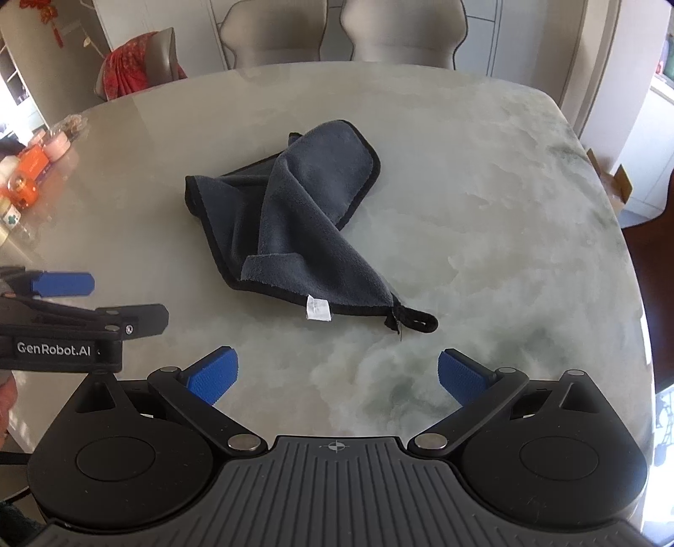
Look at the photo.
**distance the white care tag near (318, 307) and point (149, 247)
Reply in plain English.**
Taking depth into account, the white care tag near (318, 307) and point (149, 247) are 238 mm apart.

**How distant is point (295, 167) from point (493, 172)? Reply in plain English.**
The Euclidean distance from point (493, 172) to point (295, 167) measures 247 mm.

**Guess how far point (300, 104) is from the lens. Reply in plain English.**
The scene depth at point (300, 104) is 469 mm.

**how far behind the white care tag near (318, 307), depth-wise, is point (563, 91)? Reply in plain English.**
In this image, point (563, 91) is behind the white care tag near (318, 307) by roughly 721 mm.

